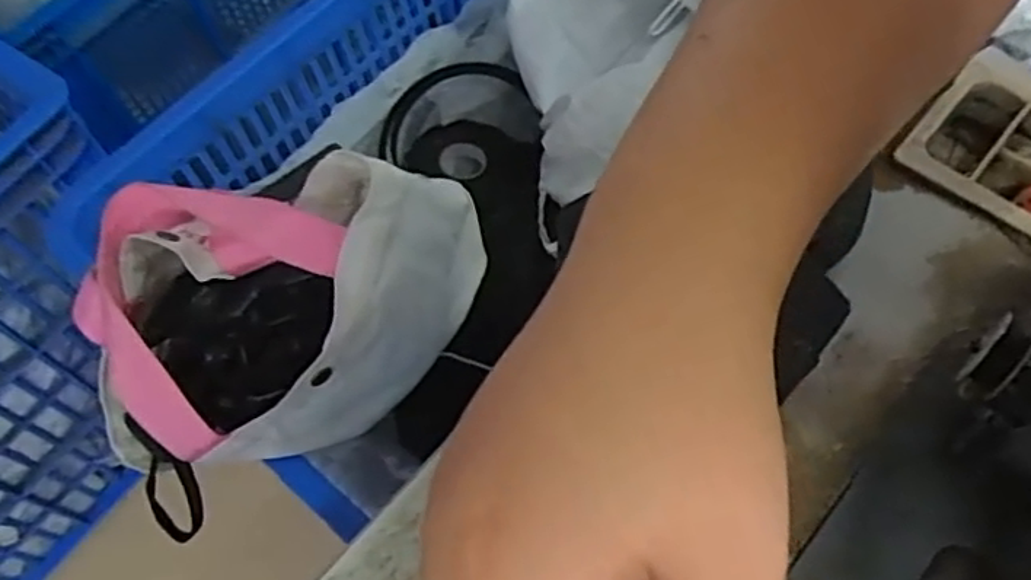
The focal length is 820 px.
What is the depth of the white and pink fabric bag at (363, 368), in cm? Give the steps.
Endpoints: (72, 309), (468, 309)
Actual span ≈ 22.3 cm
Apparent span = 468 - 72 = 396 px
Distance = focal length · actual span / apparent span = 820 · 22.3 / 396 = 46.2 cm
